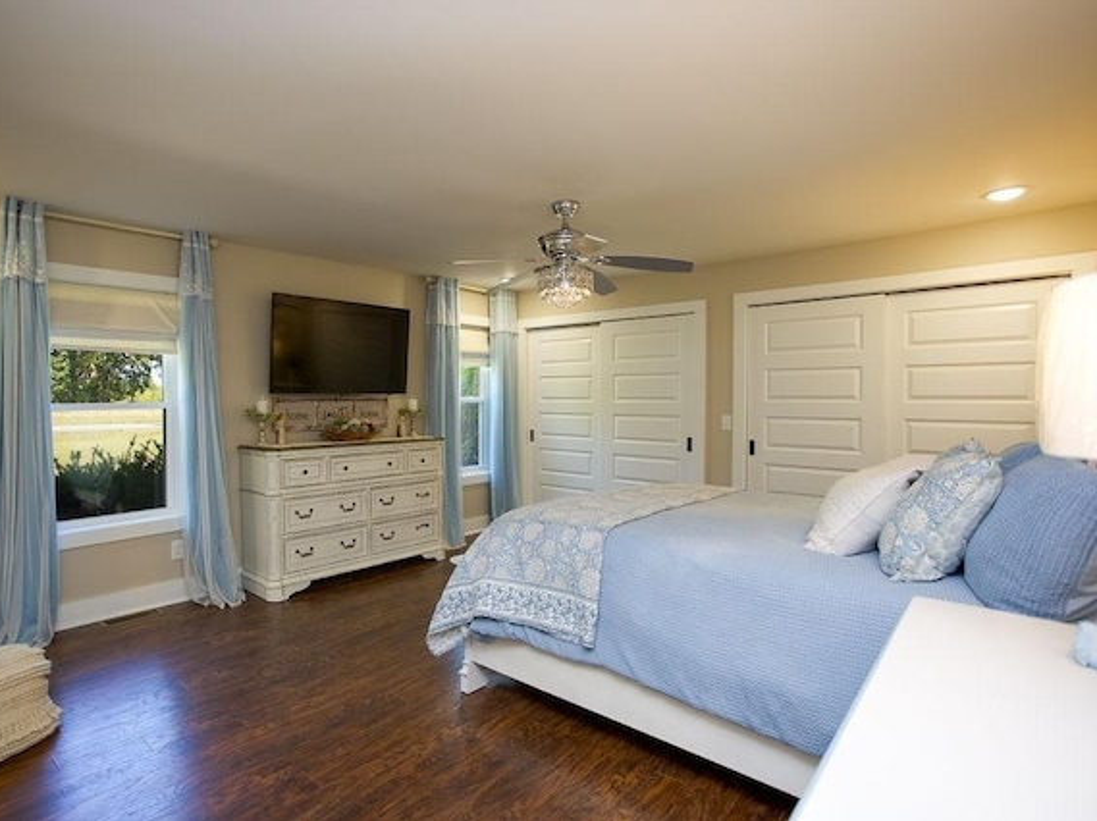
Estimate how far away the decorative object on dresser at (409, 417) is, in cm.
513.5
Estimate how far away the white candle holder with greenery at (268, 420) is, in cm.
431.6
